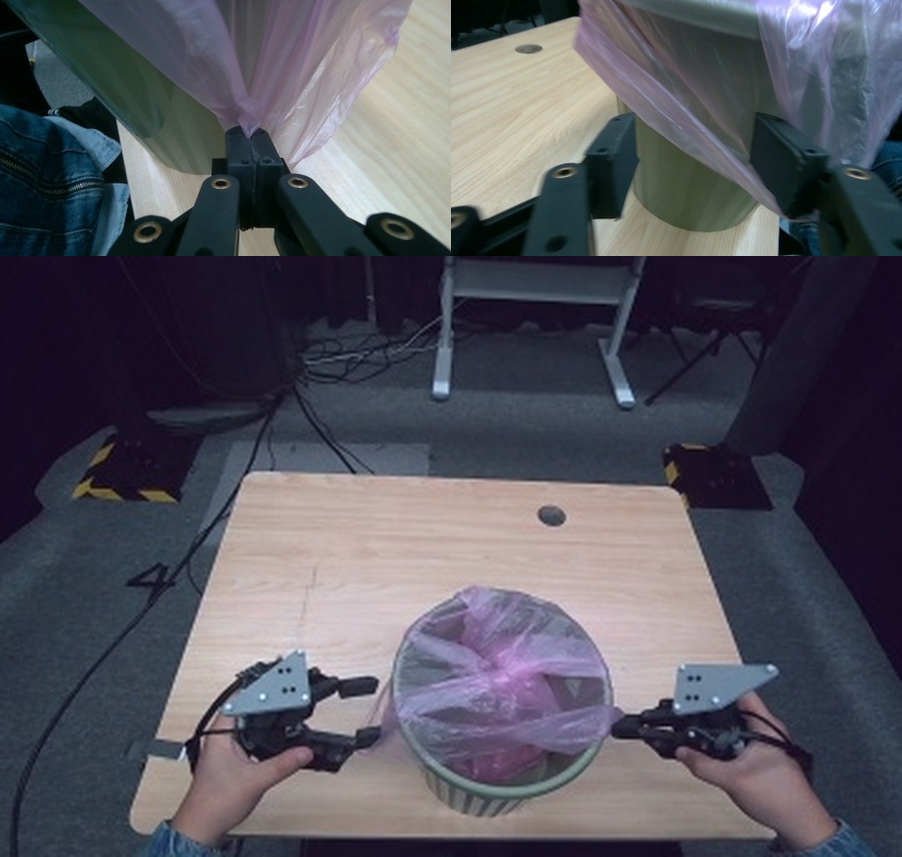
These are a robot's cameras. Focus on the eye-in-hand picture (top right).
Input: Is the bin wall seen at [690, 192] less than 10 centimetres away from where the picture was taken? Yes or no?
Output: no
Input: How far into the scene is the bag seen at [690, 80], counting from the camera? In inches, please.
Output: 4.4 inches
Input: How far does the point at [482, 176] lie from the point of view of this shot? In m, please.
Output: 0.234 metres
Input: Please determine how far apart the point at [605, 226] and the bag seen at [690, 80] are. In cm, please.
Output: 16.8 centimetres
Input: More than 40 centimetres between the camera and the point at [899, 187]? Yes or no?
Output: no
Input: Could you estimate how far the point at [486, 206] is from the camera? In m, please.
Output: 0.211 metres
